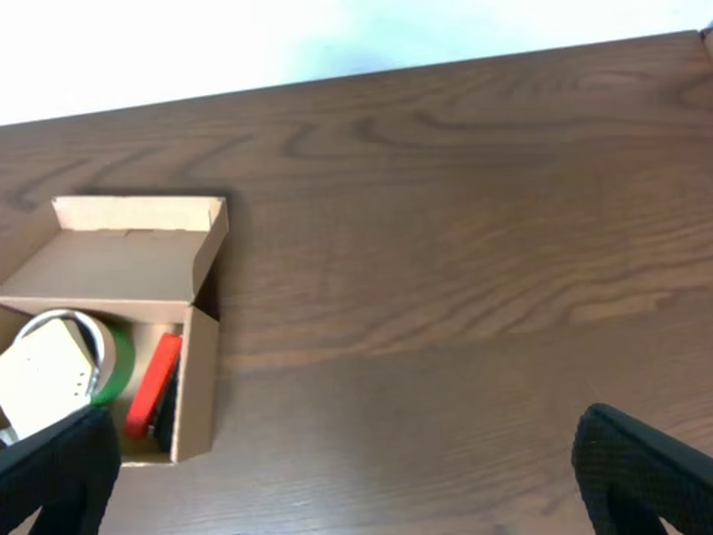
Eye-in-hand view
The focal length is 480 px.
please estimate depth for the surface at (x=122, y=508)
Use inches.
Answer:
About 18.7 in.
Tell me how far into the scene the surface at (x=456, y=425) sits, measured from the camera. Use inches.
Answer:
About 19.7 in.
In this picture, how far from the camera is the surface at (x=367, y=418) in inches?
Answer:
About 19.8 in.
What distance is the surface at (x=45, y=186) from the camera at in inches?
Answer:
About 22.6 in.
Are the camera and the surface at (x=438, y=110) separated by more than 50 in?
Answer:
No.
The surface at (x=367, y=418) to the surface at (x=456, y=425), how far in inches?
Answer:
About 3.6 in.
